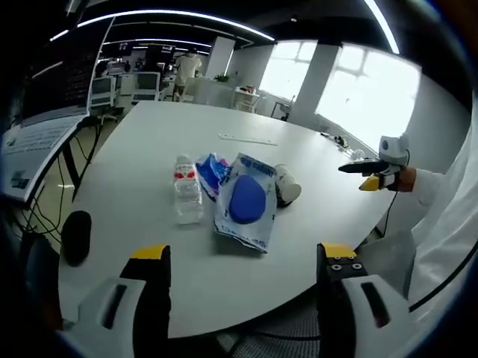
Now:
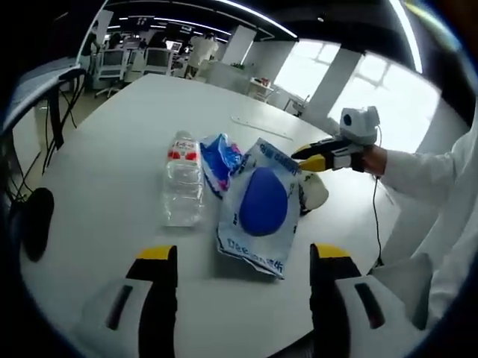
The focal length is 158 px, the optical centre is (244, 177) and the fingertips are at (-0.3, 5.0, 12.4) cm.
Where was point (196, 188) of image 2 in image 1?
[197, 196]
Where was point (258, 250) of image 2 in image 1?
[245, 234]
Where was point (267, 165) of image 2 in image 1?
[247, 173]
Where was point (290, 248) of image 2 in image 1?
[271, 231]
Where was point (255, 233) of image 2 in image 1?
[242, 222]
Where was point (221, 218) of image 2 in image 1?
[216, 213]
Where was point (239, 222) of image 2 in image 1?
[229, 215]
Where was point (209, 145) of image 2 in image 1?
[203, 164]
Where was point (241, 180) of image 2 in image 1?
[228, 186]
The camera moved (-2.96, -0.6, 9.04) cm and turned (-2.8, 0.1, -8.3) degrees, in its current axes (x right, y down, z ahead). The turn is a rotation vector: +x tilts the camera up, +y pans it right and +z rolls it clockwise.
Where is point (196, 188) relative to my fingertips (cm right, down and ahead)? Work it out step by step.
Match in image 1: (197, 196)
Lens distortion: small
Corrected for the turn = (197, 196) rotated by (2.8, -0.1, 8.3) degrees = (195, 181)
Disparity in y = 181 - 188 = -7 px, too small to triangulate
Depth ≈ 17.9 cm
Right of the camera = (x - centre x) · depth / focal length = (196 - 244) · 17.9 / 158 = -5.4 cm
Down from the camera = (y - centre y) · depth / focal length = (188 - 177) · 17.9 / 158 = 1.2 cm
From the fingertips = (right, down, depth) - fingertips = (-5.4, 1.2, 17.9) - (-0.3, 5.0, 12.4) = (-5.1, -3.8, 5.5) cm
Between the fingers? no
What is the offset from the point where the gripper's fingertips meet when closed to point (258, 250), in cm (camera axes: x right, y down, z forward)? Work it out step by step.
Match in image 1: (245, 234)
Lens distortion: too large to triangulate
Depth ≈ 18.4 cm
Right of the camera ≈ 1.8 cm
Down from the camera ≈ 9.3 cm
From the fingertips = (right, down, depth) - fingertips = (1.8, 9.3, 18.4) - (-0.3, 5.0, 12.4) = (2.1, 4.3, 6.0) cm
Between the fingers? no
